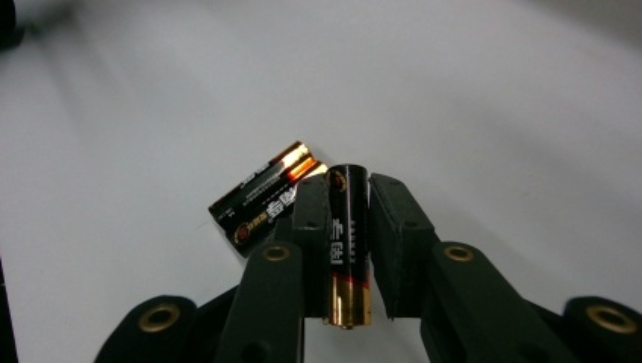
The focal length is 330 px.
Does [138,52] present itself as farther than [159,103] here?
Yes

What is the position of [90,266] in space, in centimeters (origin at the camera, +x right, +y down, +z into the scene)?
(-10.0, 3.7, 14.1)

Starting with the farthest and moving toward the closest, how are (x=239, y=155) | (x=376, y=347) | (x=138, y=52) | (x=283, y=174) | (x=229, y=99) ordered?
(x=138, y=52), (x=229, y=99), (x=239, y=155), (x=283, y=174), (x=376, y=347)

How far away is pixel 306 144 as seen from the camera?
157mm

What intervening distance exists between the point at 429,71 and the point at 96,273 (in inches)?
7.13

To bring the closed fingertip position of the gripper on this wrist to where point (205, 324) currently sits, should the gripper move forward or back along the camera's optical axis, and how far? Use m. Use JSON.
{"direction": "back", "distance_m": 0.051}

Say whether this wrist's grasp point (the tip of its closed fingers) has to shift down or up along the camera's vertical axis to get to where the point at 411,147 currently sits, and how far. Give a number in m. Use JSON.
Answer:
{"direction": "up", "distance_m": 0.022}

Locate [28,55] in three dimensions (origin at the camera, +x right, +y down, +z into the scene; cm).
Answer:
(-20.8, -9.0, 23.3)

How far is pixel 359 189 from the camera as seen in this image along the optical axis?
0.328 feet

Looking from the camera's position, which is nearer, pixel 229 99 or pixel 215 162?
pixel 215 162

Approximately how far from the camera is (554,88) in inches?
5.95

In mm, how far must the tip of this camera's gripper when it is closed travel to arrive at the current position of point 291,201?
28

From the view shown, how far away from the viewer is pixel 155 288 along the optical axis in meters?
0.132

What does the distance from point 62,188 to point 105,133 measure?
3.6 cm

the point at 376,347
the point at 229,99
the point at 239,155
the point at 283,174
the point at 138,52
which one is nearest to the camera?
the point at 376,347

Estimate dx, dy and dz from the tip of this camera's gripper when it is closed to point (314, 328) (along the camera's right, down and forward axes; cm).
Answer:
(-1.1, 4.6, 0.3)

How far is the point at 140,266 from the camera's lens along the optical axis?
0.452 feet

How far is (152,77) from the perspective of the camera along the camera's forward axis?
19.9 centimetres

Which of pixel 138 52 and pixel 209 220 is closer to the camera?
pixel 209 220

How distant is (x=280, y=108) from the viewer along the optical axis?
17.1cm

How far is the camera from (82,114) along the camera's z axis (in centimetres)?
19.2

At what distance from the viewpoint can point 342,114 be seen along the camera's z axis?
16.3 cm

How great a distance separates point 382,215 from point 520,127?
98 mm

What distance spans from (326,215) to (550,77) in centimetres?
14.1

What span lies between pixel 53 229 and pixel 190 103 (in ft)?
0.293

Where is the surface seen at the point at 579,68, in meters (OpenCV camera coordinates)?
(0.123, -0.053, 0.155)
